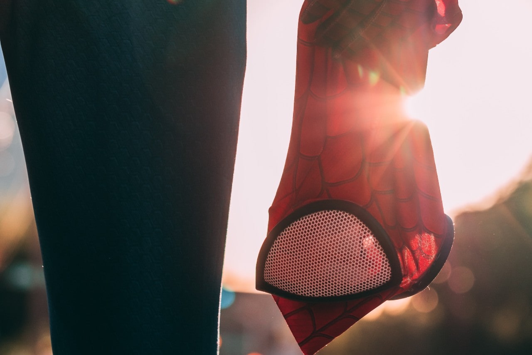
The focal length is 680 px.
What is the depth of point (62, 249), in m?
0.394
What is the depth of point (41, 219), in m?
0.402
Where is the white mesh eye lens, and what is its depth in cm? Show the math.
Position in the image: (326, 256)
Edges: (266, 259), (385, 256)
Apparent size = √((385 − 266)² + (259 − 256)²) = 119 px
Real size ≈ 8.3 cm
Distance from the camera = focal length × real size / apparent size = 680 × 8.3 / 119 = 47.4 cm
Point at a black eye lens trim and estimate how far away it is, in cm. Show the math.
Position in the image: (330, 207)
Edges: (258, 256), (392, 245)
Apparent size = √((392 − 258)² + (256 − 245)²) = 134 px
Real size ≈ 9.5 cm
Distance from the camera = focal length × real size / apparent size = 680 × 9.5 / 134 = 48.2 cm
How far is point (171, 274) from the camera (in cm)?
38.4
